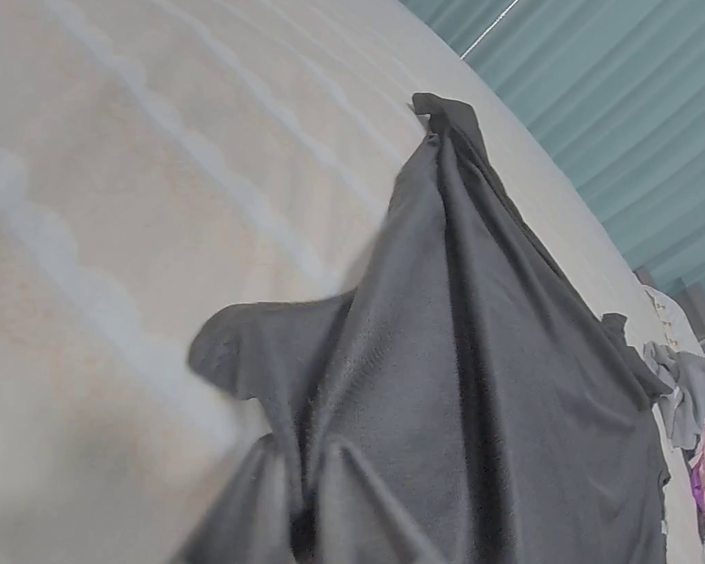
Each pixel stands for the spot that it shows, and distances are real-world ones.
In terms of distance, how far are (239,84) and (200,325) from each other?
14.7 cm

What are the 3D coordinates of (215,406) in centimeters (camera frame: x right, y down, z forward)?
(-4.0, 3.8, 9.9)

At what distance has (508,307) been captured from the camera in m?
0.22

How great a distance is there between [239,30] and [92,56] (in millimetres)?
128

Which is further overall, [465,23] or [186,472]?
[465,23]

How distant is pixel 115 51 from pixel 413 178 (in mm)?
189

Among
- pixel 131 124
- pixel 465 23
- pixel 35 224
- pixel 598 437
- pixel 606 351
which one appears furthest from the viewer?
pixel 465 23

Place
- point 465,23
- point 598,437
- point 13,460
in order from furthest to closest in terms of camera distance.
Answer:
point 465,23, point 598,437, point 13,460

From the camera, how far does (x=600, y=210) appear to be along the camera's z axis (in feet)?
4.83

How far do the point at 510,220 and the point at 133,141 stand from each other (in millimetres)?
274

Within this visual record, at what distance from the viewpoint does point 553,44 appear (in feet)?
3.87

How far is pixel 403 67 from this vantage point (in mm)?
425

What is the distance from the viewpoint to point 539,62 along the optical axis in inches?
48.97

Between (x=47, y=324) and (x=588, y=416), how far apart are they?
0.31 meters

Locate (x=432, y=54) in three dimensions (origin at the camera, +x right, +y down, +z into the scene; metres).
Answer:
(0.185, -0.487, 0.682)

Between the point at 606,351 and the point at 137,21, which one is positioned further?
the point at 606,351

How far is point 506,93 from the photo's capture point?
4.489 ft

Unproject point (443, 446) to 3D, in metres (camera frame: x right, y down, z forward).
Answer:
(0.036, 0.063, 0.130)

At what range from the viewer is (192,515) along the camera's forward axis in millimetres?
79

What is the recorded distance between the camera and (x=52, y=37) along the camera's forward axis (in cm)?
10.7

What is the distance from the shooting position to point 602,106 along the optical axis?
1.24m

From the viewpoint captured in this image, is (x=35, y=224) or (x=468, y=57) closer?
(x=35, y=224)

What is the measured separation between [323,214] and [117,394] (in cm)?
11.9
